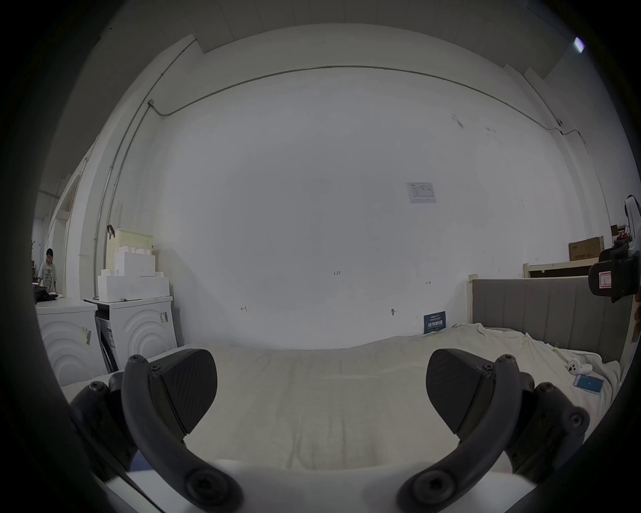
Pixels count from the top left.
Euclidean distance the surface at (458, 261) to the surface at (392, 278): 21.1 inches.
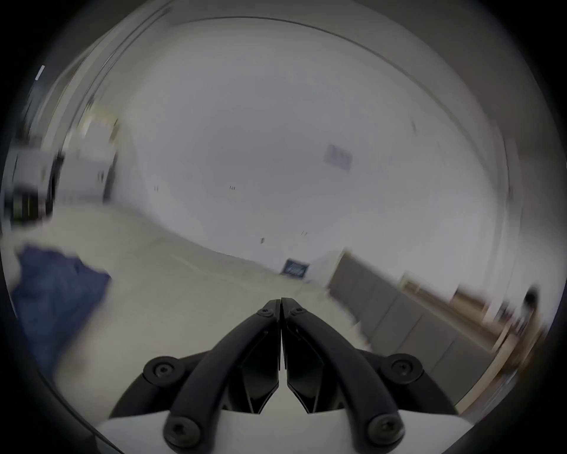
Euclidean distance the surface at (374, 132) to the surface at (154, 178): 75.6 inches.
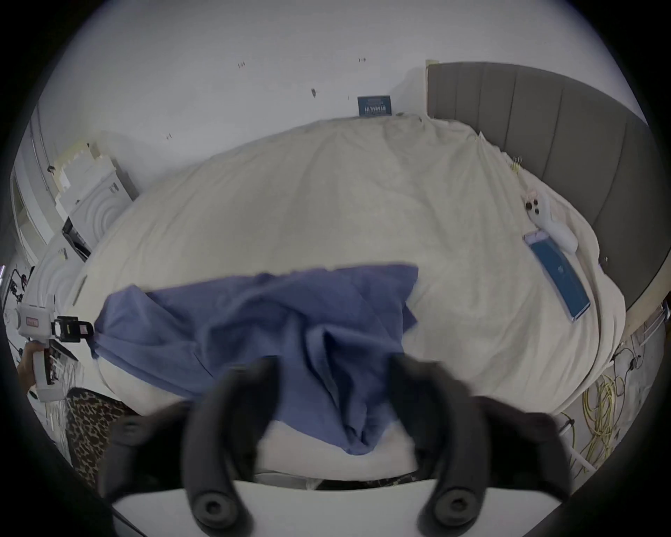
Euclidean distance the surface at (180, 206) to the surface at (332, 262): 21.4 inches.
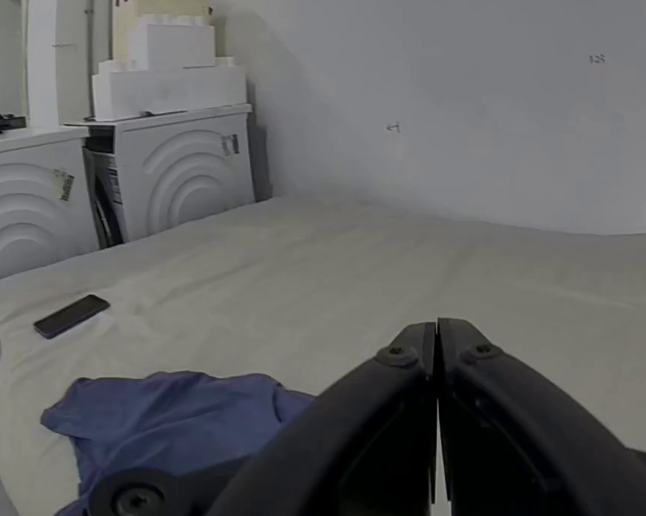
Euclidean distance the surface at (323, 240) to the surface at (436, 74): 23.5 inches.
